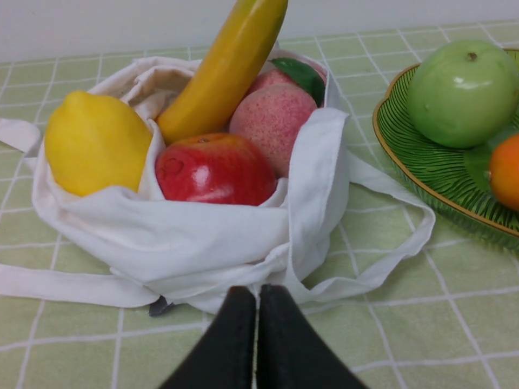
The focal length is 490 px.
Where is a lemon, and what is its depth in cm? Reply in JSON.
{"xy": [99, 135], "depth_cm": 27.7}
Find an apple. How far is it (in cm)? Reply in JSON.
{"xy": [214, 169], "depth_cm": 25.6}
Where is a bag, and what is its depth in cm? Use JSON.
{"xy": [180, 249], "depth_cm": 23.6}
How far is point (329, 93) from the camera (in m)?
0.301
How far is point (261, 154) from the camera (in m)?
0.286
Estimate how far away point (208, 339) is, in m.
0.089
